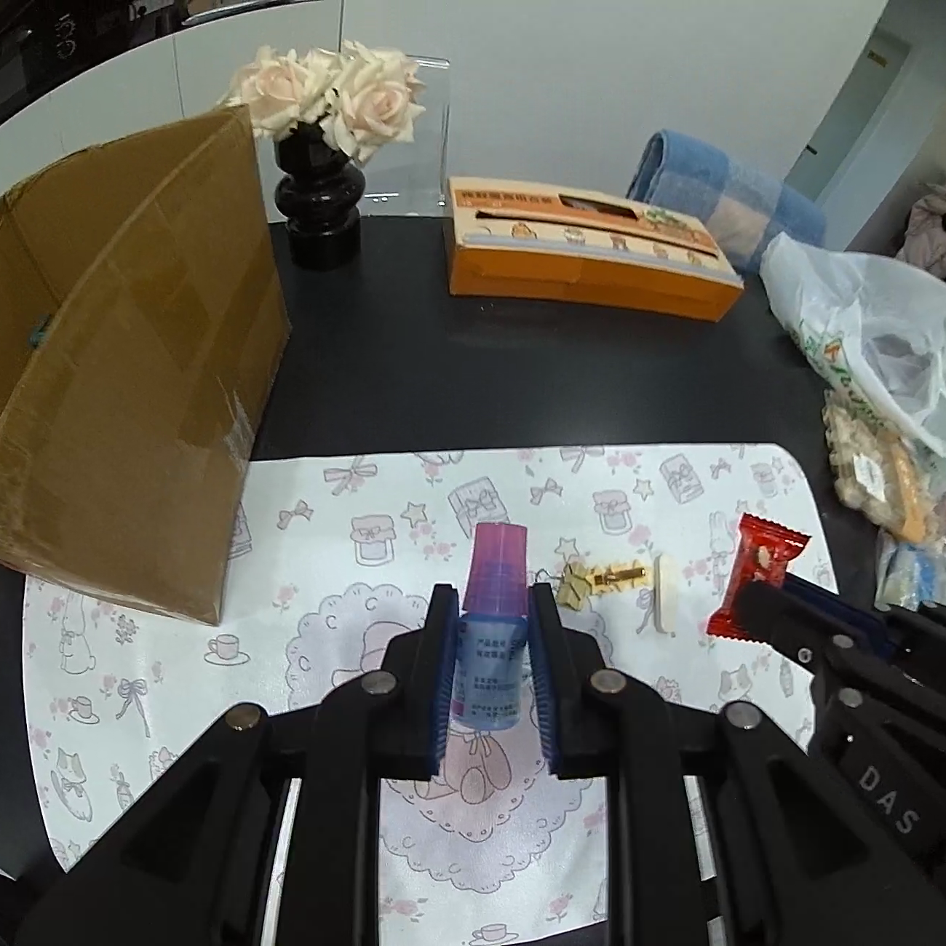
Of the plastic bag at (854, 313) and the orange box, which one is farther from the camera? Format: JSON

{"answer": "plastic bag"}

Which is farther from the spot the photo was taken from, the blue towel or the pink cap? Format: JSON

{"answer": "blue towel"}

Judging by the image, how wide do you think the pink cap is in centimetres? Format: JSON

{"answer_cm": 1.6}

